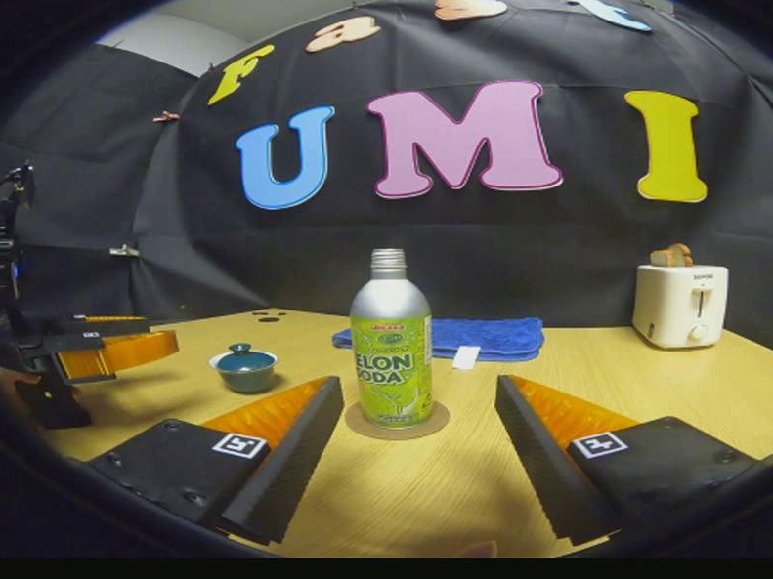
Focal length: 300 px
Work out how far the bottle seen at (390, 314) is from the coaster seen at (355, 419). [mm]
about 136 millimeters
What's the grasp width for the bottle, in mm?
about 63 millimeters
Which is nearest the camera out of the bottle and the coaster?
the bottle
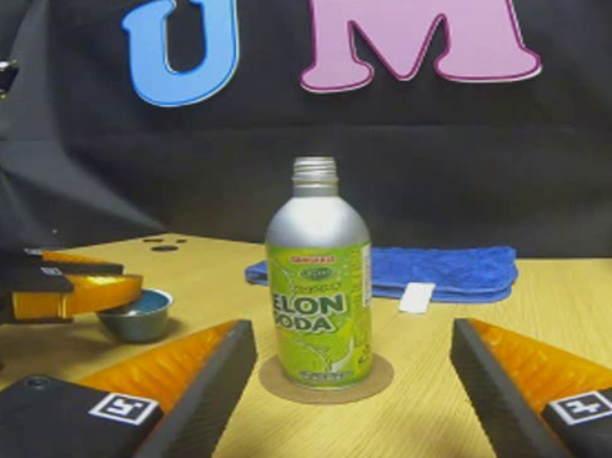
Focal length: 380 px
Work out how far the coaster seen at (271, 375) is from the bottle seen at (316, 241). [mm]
about 134 millimeters
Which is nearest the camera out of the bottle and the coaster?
the bottle
